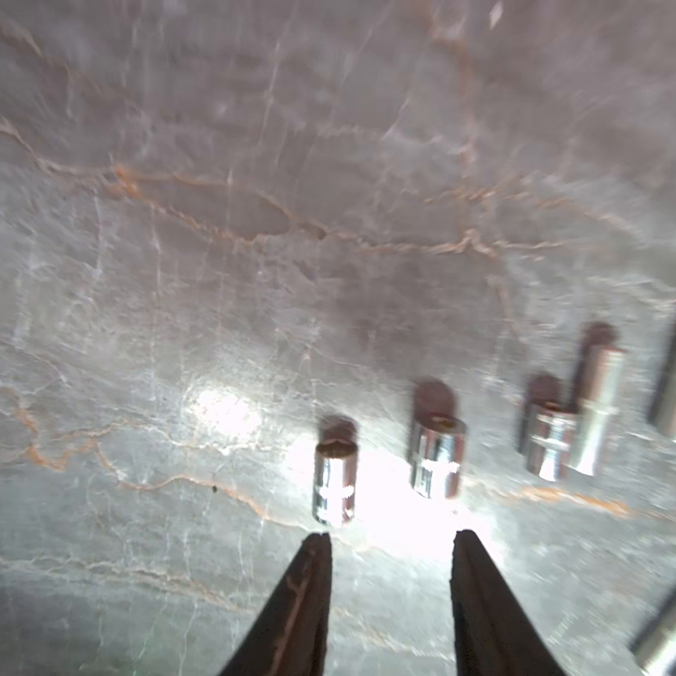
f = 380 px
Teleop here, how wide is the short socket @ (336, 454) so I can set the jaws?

My estimate is 1.5 cm.

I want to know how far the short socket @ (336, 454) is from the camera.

I'd estimate 14.0 cm.

